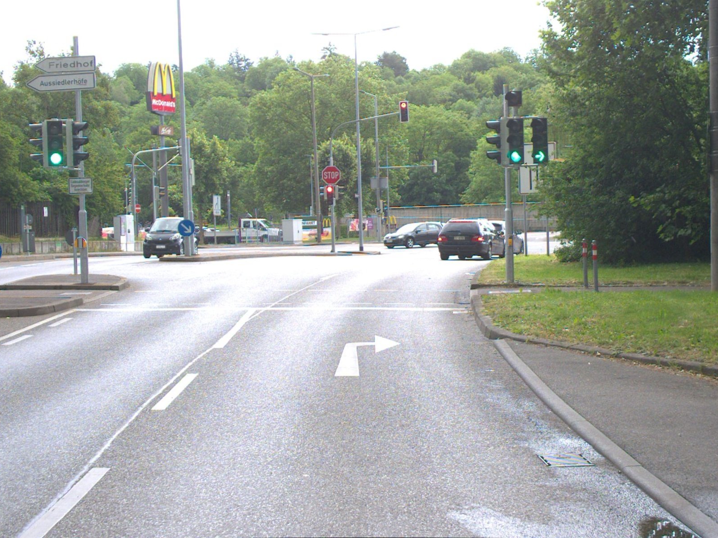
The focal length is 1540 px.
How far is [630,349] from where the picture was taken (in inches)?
651

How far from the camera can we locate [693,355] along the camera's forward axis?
614 inches

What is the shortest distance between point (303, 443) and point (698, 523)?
378cm

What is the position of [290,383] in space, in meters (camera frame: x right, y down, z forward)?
(-0.67, 1.11, 14.96)

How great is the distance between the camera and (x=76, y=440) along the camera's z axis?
1127 centimetres

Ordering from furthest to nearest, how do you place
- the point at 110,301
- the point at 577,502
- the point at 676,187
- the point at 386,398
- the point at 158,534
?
the point at 676,187, the point at 110,301, the point at 386,398, the point at 577,502, the point at 158,534

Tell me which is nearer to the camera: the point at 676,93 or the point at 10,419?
the point at 10,419

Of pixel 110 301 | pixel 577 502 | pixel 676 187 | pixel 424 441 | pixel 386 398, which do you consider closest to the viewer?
pixel 577 502

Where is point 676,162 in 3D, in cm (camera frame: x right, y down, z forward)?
(767, -256, 3717)

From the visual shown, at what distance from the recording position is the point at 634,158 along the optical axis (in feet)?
126

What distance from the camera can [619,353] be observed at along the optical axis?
16.3m

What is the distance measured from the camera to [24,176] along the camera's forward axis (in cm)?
6822

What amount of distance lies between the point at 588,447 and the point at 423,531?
298 centimetres

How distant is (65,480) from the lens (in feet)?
31.3

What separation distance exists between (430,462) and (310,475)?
1.03 meters

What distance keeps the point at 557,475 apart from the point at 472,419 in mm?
2666

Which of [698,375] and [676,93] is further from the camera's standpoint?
[676,93]

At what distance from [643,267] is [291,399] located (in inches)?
966

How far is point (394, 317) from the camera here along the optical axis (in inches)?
940

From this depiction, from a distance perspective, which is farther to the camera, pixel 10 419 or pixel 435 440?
pixel 10 419

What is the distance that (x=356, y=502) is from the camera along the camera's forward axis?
350 inches

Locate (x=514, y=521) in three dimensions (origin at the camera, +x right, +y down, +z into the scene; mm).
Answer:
(864, 1387, 8507)

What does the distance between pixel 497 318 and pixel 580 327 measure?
299 cm
